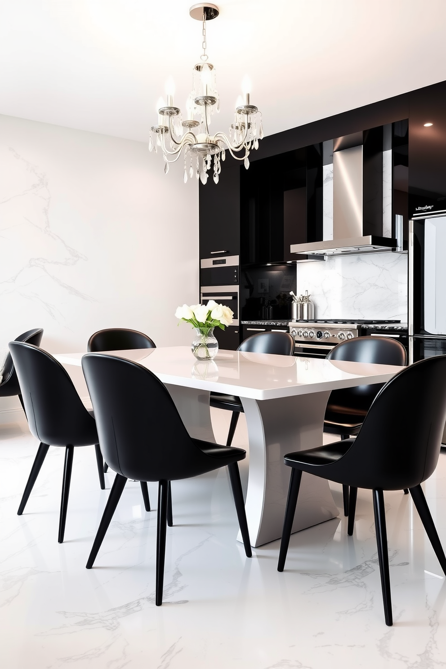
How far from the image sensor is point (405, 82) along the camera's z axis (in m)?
3.76

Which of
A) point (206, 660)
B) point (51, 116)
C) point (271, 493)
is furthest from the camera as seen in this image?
point (51, 116)

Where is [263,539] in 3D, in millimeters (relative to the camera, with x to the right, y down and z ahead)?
(165, 829, 2199)

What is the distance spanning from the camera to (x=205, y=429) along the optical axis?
3.18 metres

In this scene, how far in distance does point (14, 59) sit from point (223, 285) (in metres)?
2.80

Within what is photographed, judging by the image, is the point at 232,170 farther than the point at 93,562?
Yes

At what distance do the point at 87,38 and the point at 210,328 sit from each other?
6.16ft

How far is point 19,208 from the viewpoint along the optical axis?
180 inches

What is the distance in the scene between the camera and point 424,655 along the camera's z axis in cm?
149

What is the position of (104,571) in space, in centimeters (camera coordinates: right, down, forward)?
(-43, 86, 198)

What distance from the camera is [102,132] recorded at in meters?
4.97

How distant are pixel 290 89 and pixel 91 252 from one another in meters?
2.26

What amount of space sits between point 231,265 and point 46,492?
3167 millimetres

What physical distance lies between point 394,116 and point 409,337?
5.46 feet

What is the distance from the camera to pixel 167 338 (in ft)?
18.3

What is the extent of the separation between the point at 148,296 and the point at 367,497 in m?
3.24

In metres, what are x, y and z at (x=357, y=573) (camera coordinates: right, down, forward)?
(0.49, 0.87, 1.97)

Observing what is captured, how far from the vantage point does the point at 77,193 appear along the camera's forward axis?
193 inches

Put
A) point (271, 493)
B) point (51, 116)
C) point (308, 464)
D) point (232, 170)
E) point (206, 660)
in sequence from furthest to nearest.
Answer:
point (232, 170)
point (51, 116)
point (271, 493)
point (308, 464)
point (206, 660)

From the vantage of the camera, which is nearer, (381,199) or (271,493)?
(271,493)

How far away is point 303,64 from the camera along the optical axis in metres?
3.47

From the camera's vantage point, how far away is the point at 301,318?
17.7 ft

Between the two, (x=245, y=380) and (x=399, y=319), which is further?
(x=399, y=319)
